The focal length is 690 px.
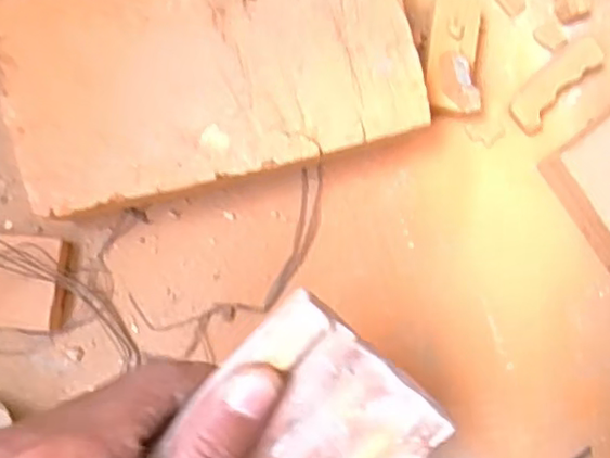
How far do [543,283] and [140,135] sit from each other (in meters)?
0.23

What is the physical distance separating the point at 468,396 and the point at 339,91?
0.602 ft

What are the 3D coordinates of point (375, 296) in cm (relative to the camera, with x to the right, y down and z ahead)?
(3.9, 3.7, 37.7)

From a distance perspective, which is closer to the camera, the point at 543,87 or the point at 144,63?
the point at 144,63

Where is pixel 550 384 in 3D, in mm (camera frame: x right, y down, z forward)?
(141, 90, 386)

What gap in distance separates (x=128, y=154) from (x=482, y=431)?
0.783 ft

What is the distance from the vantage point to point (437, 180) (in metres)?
0.38

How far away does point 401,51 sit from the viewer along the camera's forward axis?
1.083ft

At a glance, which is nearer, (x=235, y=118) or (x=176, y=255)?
(x=235, y=118)

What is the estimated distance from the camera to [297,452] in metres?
0.21

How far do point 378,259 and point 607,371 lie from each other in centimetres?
15.0

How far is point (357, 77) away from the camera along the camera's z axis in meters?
0.33

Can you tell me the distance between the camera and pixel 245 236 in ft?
1.24

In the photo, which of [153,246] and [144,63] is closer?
[144,63]

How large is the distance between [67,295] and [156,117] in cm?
11.0

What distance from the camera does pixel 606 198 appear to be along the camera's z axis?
0.35 metres

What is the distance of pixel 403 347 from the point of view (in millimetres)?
379

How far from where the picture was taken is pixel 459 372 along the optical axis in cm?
38.2

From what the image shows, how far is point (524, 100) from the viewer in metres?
0.37

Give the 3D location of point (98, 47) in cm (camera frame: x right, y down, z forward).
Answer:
(-9.4, -8.3, 32.7)

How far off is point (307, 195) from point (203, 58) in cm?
9.3
